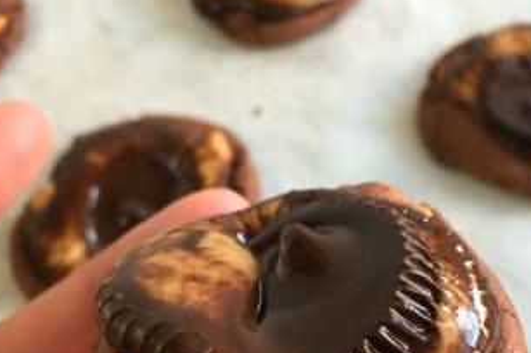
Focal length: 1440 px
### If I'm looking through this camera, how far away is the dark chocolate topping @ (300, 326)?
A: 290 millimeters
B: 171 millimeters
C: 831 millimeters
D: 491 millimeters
B

